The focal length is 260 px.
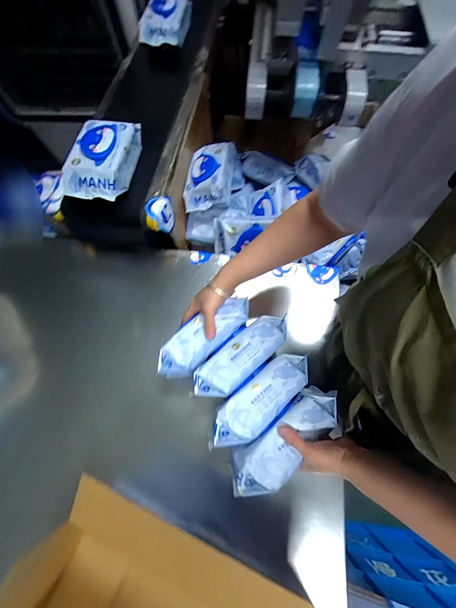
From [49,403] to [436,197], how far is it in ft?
3.38

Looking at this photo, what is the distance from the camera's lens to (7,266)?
78.6cm

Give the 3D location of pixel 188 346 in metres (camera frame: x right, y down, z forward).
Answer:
(-0.072, 0.076, 0.465)

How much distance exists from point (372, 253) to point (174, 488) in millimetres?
632

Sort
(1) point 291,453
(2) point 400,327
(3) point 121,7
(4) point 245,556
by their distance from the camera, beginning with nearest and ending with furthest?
(2) point 400,327
(1) point 291,453
(4) point 245,556
(3) point 121,7

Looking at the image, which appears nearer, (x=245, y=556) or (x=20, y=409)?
(x=245, y=556)

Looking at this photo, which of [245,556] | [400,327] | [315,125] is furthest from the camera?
[315,125]

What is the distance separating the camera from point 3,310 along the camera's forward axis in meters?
0.84

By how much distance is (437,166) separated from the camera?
0.585 ft

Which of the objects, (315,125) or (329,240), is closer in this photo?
(329,240)

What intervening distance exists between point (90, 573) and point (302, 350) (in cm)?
52.4

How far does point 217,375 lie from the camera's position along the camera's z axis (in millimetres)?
444

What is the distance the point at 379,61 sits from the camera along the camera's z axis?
1.937 feet

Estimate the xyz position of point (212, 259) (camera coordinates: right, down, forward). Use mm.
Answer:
(-39, -113, 658)

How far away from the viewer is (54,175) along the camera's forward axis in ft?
2.20

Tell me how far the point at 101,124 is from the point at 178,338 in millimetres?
543

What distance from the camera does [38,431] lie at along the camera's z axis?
2.588 ft

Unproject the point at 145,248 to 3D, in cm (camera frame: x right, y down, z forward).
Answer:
(-22.2, -14.9, 69.8)

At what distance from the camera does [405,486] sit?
1.047ft

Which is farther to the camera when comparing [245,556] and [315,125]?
[315,125]

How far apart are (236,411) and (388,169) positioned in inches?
14.85

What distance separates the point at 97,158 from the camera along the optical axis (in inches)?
21.82
